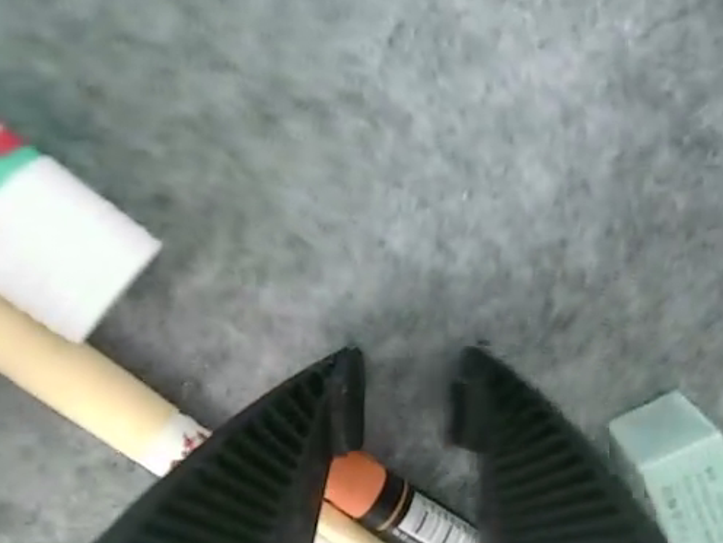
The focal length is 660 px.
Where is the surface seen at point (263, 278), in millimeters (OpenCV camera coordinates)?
(-18, 1, 120)

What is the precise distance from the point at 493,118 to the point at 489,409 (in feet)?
0.163

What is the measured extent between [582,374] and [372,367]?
0.135ft

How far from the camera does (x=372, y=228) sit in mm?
117

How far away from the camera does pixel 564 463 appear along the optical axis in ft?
0.319

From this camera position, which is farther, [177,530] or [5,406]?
[5,406]

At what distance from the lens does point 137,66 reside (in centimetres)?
10.9

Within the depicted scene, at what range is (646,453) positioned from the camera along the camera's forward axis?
11.8 centimetres

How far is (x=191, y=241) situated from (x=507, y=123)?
0.059m

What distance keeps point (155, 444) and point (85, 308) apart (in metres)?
0.030

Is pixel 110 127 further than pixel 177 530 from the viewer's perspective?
Yes

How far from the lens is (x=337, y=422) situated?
114mm

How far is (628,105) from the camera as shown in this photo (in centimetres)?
11.2

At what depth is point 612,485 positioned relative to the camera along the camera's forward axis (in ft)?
0.302

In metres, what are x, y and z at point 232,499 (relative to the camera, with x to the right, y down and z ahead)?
(-0.017, 0.031, 0.091)

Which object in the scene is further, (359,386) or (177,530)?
(359,386)

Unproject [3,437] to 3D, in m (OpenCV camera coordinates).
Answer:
(-0.066, 0.030, 0.127)

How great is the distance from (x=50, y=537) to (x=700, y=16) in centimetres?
15.3

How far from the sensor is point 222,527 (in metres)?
0.086

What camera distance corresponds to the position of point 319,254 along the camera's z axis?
11.8 cm

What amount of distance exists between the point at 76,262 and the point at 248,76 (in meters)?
0.039
